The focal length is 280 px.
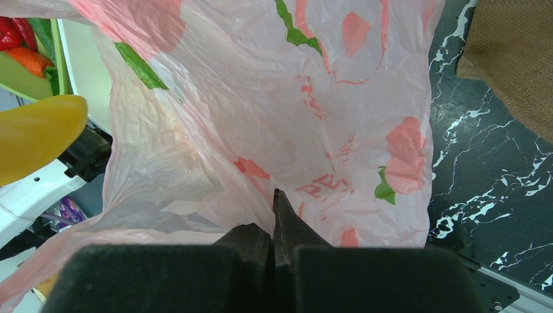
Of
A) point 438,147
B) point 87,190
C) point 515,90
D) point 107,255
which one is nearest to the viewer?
point 107,255

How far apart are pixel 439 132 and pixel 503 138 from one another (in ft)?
0.223

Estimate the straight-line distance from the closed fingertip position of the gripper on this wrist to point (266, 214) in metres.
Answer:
0.041

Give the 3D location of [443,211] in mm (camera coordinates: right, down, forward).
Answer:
(240, 75, 405)

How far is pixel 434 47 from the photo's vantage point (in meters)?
0.314

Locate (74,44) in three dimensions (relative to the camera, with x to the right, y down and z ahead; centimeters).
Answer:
(-29.0, -16.4, 39.9)

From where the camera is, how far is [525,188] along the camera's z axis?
351 millimetres

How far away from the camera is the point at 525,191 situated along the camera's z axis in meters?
0.354

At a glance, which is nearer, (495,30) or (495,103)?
(495,30)

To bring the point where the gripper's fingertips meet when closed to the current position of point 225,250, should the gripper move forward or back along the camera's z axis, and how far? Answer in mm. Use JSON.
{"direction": "back", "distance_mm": 114}

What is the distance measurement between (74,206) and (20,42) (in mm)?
426

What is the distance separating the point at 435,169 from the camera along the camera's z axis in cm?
38.0

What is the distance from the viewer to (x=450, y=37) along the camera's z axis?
0.304 meters

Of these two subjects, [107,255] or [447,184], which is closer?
[107,255]

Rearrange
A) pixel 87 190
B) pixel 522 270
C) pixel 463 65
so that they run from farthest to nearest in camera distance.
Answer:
1. pixel 87 190
2. pixel 522 270
3. pixel 463 65

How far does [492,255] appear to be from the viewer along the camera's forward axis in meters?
0.412

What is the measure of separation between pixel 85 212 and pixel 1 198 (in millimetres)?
433

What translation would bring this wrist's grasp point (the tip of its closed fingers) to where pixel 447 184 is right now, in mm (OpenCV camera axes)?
(236, 16, 235)

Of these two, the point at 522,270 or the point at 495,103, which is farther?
the point at 522,270

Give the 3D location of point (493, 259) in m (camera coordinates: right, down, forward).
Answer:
(0.320, 0.149, 0.414)

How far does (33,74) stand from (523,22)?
0.716 m

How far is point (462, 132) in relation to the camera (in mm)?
346

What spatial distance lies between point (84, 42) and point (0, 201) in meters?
0.245

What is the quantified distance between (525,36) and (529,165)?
6.66 inches

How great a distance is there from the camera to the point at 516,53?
246 millimetres

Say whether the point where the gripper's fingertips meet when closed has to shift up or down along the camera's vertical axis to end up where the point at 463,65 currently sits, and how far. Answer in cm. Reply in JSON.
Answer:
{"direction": "up", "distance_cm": 12.2}

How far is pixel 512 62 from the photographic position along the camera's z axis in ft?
0.786
